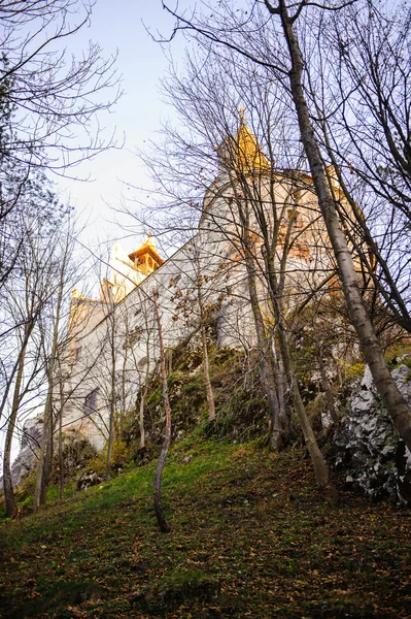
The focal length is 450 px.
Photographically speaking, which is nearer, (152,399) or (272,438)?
(272,438)

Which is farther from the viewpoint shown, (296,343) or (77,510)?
(296,343)

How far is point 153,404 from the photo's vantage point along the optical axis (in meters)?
16.6

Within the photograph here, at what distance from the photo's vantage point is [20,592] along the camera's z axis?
191 inches

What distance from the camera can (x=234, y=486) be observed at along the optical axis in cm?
792

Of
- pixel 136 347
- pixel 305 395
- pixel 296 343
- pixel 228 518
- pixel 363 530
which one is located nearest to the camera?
pixel 363 530

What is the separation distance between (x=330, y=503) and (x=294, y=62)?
5393mm

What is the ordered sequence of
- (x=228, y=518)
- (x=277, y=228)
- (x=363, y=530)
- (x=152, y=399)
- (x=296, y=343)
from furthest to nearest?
1. (x=152, y=399)
2. (x=296, y=343)
3. (x=277, y=228)
4. (x=228, y=518)
5. (x=363, y=530)

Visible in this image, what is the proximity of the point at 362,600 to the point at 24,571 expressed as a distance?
4174mm

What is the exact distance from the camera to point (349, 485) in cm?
659

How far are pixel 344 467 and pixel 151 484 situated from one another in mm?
4828

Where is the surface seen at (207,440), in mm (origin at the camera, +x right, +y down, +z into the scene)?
(55, 3452, 11992)

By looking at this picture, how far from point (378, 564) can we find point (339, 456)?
3086mm

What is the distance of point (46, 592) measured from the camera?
4.80 meters

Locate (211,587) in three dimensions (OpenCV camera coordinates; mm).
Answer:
(58, 2619, 4270)

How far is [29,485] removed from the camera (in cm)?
1727

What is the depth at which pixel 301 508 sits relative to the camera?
622 centimetres

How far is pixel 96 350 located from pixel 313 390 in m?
15.7

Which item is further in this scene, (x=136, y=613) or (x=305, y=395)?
(x=305, y=395)

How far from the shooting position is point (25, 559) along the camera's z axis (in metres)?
6.16

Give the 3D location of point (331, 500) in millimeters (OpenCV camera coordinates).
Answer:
(1717, 2610, 6184)

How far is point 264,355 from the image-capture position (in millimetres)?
4691

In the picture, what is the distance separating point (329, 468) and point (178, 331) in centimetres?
1212
